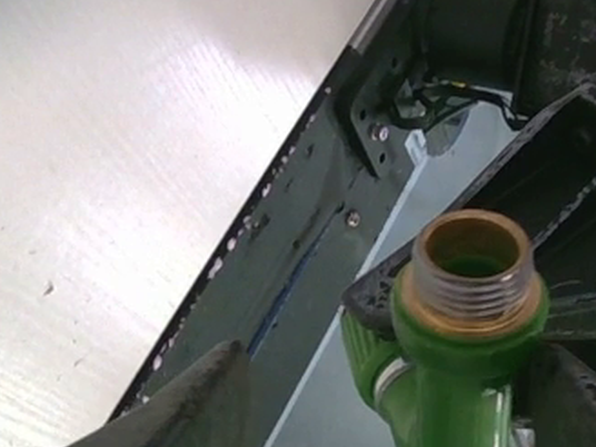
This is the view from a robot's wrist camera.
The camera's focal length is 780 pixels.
(1) Identify the one closer to the camera: the spot at pixel (333, 235) or the spot at pixel (464, 300). Return JSON.
Solution: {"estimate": "spot at pixel (464, 300)"}
(2) Identify the one closer to the camera: the spot at pixel (326, 342) or the spot at pixel (155, 237). Return JSON.
Solution: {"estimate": "spot at pixel (155, 237)"}
(3) Identify the one closer to the camera: the spot at pixel (188, 306) or the spot at pixel (66, 344). Return JSON.
Solution: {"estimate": "spot at pixel (66, 344)"}
(4) Quick one: depth of the spot at pixel (286, 307) in cm? Return JSON.
Solution: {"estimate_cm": 44.2}
(5) distance the spot at pixel (188, 306) and the spot at pixel (333, 235)
Answer in cm. Return JSON.
Solution: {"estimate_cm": 11.5}
